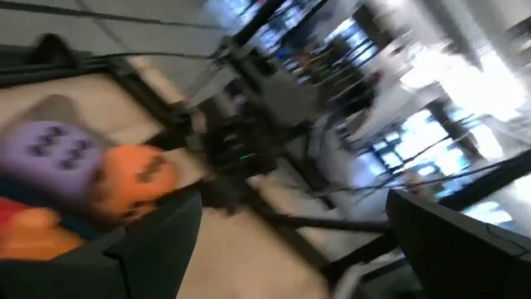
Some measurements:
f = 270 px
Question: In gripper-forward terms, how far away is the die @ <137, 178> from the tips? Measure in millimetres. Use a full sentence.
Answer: Measured along the approach axis, the fingertips are short of the die @ <137, 178> by 186 millimetres.

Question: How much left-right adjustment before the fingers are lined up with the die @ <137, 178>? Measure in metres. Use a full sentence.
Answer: The horizontal offset in the image from the tool tip to the die @ <137, 178> is 0.163 metres to the left.

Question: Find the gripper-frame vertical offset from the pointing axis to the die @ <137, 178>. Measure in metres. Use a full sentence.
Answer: In gripper coordinates, the vertical correction needed to align with the die @ <137, 178> is 0.080 metres down.

